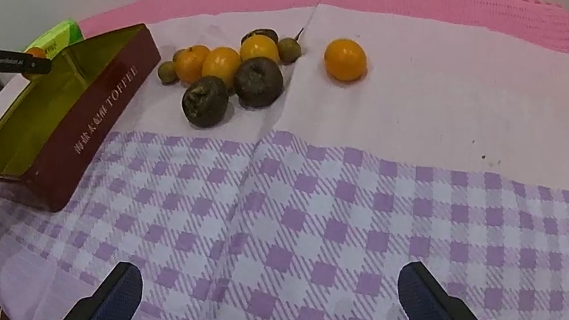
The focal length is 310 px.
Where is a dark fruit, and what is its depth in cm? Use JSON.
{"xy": [203, 101], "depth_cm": 23.1}
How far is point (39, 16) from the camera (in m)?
0.61
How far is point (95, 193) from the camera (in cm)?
22.2
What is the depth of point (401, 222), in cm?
16.7
